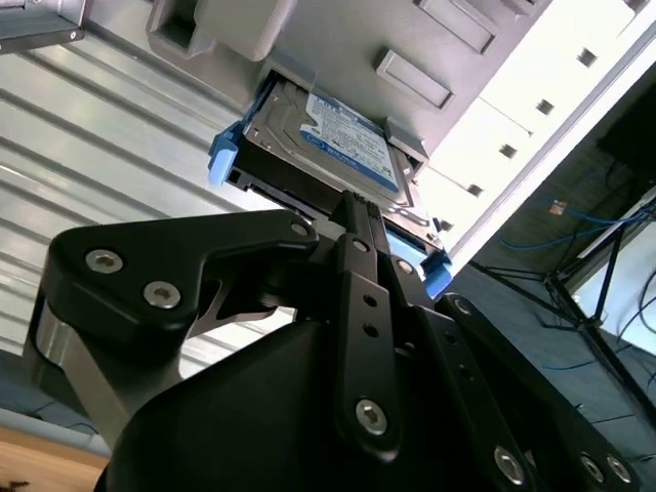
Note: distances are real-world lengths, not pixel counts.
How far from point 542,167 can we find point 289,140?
242 mm

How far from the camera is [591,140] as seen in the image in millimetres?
1139

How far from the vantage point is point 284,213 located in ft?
0.383

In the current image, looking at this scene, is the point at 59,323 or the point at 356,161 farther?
the point at 356,161

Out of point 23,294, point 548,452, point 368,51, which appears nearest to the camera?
point 548,452

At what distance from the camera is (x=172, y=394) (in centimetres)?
6.2

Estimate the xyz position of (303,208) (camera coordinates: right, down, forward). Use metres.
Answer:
(-0.010, -0.015, 0.176)

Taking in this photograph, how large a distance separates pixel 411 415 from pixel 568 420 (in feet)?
0.126

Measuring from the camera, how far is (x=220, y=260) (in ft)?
0.301

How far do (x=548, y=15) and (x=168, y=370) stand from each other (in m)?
0.317

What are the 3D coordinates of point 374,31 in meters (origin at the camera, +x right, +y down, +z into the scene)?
(0.032, -0.141, 0.268)

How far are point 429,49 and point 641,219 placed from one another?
1.189 meters

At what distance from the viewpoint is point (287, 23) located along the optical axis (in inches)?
10.50

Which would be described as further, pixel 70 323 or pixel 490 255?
pixel 490 255

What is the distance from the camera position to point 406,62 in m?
0.272

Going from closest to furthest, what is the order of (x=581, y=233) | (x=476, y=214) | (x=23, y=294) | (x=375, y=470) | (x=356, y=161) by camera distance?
1. (x=375, y=470)
2. (x=356, y=161)
3. (x=476, y=214)
4. (x=23, y=294)
5. (x=581, y=233)

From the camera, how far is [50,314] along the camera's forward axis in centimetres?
7.5

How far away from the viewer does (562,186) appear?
1217 millimetres

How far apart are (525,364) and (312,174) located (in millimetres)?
105

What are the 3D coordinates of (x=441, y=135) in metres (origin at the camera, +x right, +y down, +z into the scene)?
(0.087, -0.082, 0.307)

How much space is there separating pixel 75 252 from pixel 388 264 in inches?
3.19

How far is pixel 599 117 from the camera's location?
30.4 centimetres
